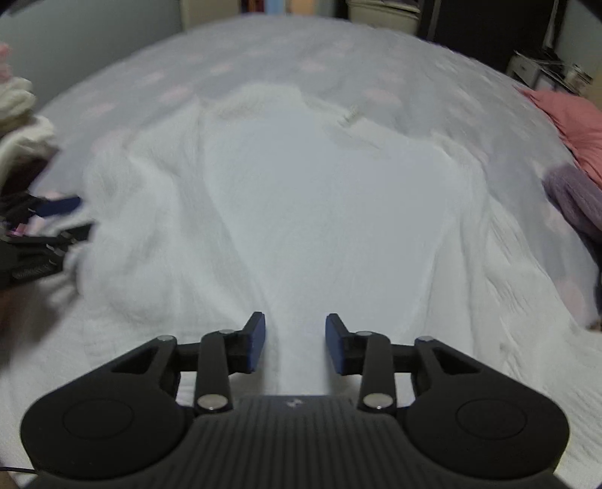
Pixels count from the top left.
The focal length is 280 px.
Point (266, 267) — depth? I'd say 19.6 centimetres.
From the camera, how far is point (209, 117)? Around 31.0 centimetres.
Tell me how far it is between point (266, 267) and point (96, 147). Close to 37.0 centimetres.
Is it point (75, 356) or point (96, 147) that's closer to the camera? Point (75, 356), it seems.
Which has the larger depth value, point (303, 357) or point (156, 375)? Point (303, 357).
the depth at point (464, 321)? Roughly 17.5 centimetres.
